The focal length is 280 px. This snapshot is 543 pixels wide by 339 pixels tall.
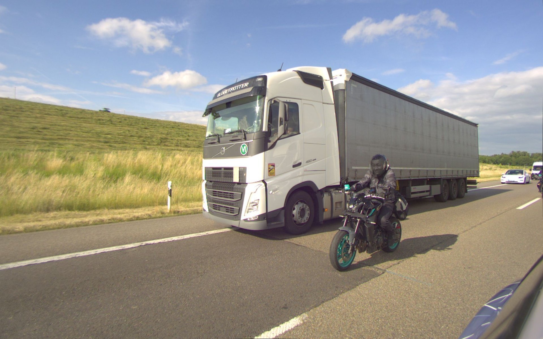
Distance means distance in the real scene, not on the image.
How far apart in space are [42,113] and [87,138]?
20619 mm

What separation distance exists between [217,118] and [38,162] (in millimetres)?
16926

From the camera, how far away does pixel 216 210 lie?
6.68 m

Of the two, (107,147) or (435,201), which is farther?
(107,147)

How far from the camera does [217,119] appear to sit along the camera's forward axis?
735 centimetres

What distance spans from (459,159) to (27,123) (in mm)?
44545

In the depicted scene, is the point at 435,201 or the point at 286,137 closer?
the point at 286,137

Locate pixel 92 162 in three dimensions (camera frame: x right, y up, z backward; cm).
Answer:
(-1104, 23, -1766)

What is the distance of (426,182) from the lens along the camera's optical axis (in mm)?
12281

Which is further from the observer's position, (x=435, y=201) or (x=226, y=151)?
(x=435, y=201)

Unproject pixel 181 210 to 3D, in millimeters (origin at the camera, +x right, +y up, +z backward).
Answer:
(-3055, -1497, -9930)

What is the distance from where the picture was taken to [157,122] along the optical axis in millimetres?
62421

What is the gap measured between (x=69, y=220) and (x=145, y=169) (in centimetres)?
1234

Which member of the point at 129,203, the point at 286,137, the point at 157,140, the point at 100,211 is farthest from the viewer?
the point at 157,140

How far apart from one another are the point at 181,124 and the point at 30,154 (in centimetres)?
5022

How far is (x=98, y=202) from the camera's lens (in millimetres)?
10536

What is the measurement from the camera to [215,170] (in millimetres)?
6768

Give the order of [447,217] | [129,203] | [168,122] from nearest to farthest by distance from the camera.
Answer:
[447,217], [129,203], [168,122]

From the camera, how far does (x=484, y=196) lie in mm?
14559

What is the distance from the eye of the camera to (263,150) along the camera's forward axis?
5.56 meters

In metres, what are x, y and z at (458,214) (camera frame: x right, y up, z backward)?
(5.99, -1.46, -8.81)

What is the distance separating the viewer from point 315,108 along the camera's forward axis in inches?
260

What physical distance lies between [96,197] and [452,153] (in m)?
15.5
